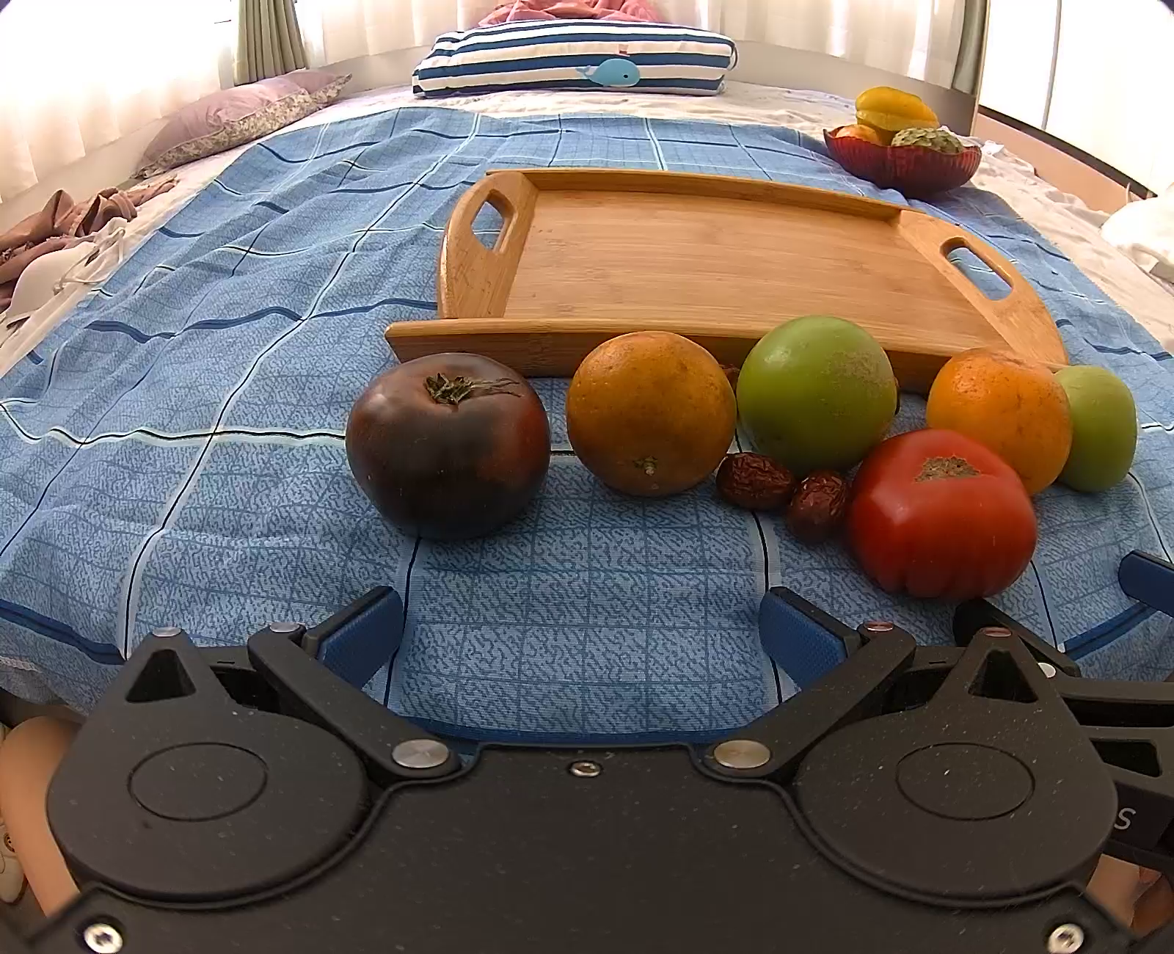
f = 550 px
Query: If the image centre were the origin and the x-axis pointed left, would the green apple's x value be negative or positive?
Result: negative
Query: If you traced a finger across the picture starting from its left side, would it hit the red tomato @ column 943, row 514 after the dark tomato @ column 448, row 444?
Result: yes
Query: Sorting the green apple and the dark tomato @ column 448, row 444 by pixel x in descending order, which comes first, the dark tomato @ column 448, row 444 or the green apple?
Result: the green apple
